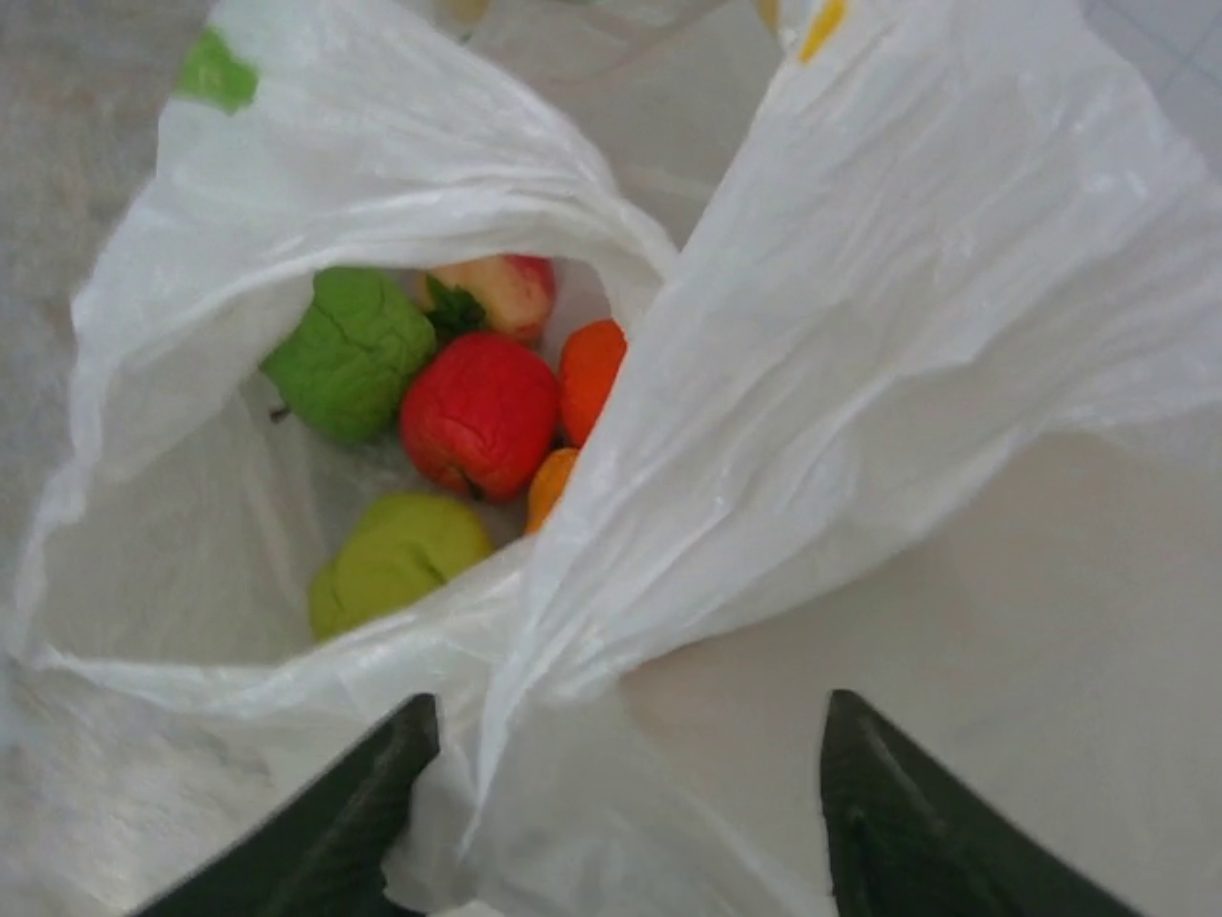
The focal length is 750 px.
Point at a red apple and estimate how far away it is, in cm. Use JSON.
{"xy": [482, 411], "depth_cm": 26.9}
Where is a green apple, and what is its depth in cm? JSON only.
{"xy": [413, 543], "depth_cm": 25.6}
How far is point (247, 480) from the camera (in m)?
0.307
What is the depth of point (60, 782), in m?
0.250
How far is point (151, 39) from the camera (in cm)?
42.6
